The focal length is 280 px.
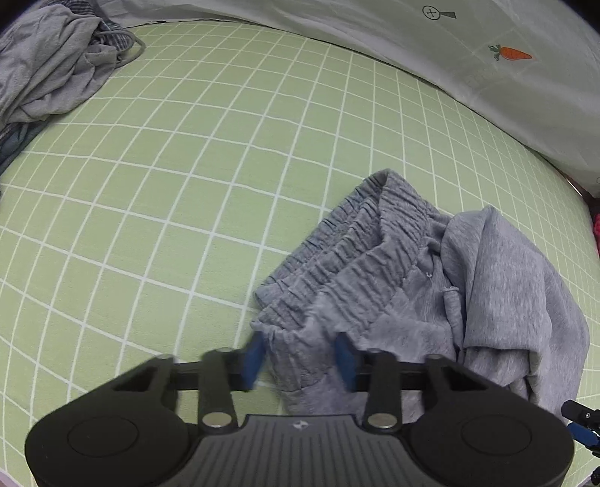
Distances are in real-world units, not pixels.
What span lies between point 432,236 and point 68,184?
1.004 feet

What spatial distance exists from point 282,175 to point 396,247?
116 mm

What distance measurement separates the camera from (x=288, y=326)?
0.15m

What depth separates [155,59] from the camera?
0.826ft

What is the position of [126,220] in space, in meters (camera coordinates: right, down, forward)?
(-0.133, -0.042, 0.184)

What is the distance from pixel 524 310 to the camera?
138 millimetres

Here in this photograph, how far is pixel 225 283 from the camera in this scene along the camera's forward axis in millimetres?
186

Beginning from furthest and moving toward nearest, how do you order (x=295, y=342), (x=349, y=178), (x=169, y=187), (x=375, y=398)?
(x=349, y=178)
(x=169, y=187)
(x=295, y=342)
(x=375, y=398)

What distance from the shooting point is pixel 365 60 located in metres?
0.33

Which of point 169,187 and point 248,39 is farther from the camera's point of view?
point 248,39

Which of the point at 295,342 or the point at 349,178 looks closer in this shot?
the point at 295,342

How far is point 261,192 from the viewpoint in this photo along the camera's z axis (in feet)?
0.70

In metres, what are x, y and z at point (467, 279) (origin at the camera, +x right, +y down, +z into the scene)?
(0.107, 0.003, 0.156)

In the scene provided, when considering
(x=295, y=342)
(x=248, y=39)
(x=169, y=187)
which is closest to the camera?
(x=295, y=342)

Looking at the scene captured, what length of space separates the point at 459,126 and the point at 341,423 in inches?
16.87

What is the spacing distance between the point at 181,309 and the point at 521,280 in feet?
0.76

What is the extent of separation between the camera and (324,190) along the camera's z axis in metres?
0.23

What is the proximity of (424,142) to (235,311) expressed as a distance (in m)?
0.28

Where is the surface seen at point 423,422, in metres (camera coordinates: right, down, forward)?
(0.030, 0.036, 0.056)

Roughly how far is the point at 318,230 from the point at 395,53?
0.36 m

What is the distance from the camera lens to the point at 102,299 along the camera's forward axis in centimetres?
16.3

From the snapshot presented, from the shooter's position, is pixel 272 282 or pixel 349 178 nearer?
pixel 272 282

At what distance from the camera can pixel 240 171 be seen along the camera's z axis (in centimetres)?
21.7
